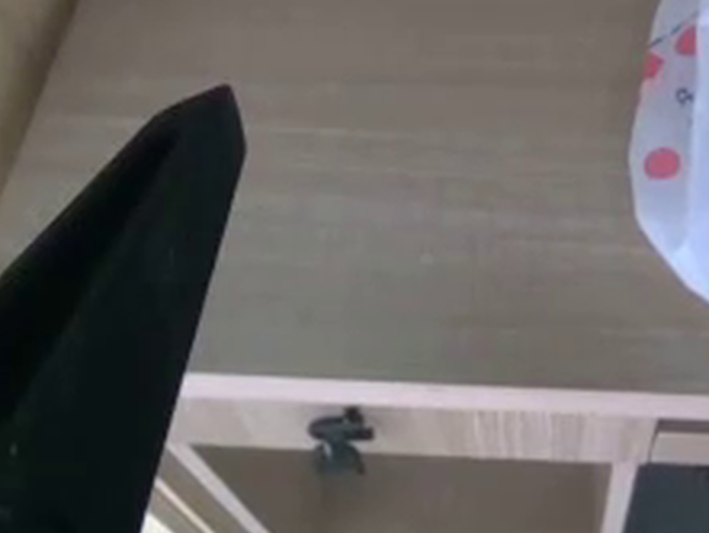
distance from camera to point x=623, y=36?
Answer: 546 millimetres.
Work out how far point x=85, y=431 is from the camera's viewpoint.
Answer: 95 millimetres.
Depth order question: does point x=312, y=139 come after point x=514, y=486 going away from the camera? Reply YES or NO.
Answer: NO.
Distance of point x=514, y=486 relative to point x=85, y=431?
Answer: 987 millimetres.
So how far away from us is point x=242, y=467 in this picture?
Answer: 806 millimetres.
